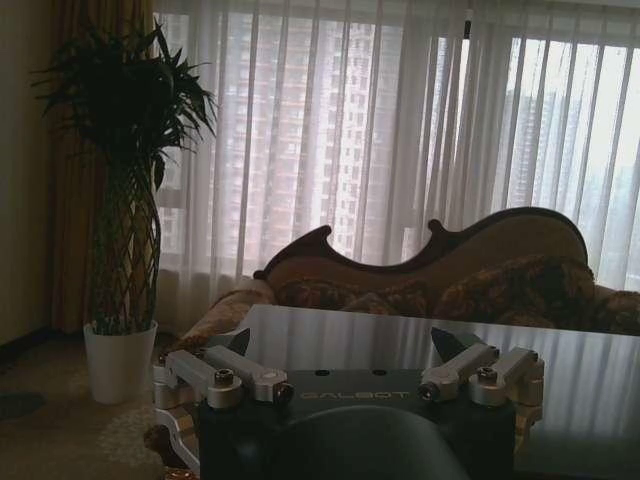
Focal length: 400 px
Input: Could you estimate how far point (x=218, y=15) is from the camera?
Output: 242.9 centimeters
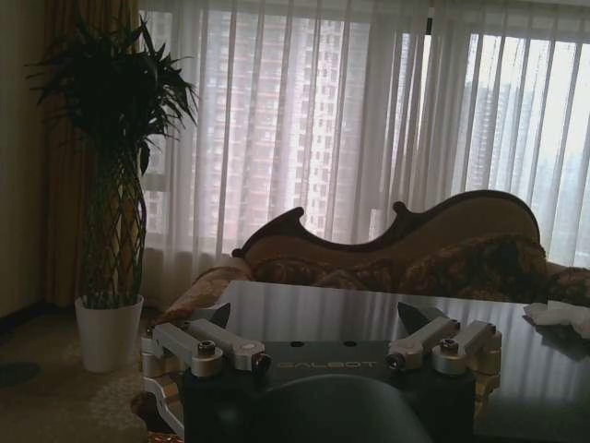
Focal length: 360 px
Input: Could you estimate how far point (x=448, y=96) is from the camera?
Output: 251.1 centimeters
